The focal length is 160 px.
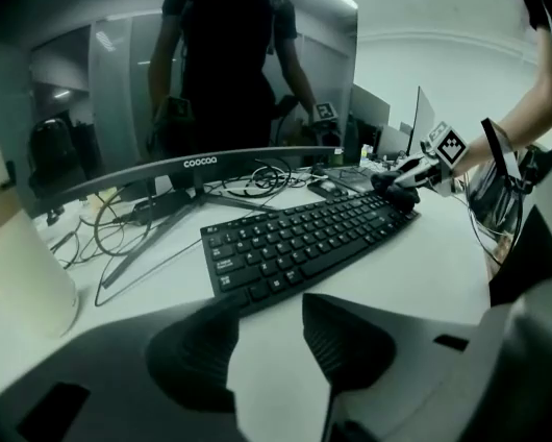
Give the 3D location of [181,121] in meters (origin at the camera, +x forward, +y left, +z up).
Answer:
(0.156, 0.116, 0.123)

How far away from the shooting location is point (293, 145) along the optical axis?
0.263 m

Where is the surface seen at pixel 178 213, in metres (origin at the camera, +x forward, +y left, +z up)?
(0.237, 0.163, 0.013)

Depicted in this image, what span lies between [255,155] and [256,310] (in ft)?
0.691

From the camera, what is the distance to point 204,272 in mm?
172

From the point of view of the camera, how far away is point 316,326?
0.080 meters

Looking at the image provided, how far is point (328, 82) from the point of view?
0.790ft

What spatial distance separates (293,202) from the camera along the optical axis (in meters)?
0.333

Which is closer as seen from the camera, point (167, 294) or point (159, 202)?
point (167, 294)

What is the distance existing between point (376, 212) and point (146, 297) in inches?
15.52

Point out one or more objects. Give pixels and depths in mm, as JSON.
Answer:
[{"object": "monitor stand", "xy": [151, 236], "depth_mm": 194}]

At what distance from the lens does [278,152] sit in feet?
0.833

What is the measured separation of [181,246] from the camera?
0.203 metres

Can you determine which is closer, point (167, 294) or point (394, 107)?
point (167, 294)

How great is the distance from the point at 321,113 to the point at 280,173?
0.735 ft

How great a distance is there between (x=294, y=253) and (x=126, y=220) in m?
0.302

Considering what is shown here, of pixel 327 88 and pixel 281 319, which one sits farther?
pixel 327 88

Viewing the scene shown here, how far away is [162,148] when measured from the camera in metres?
0.158
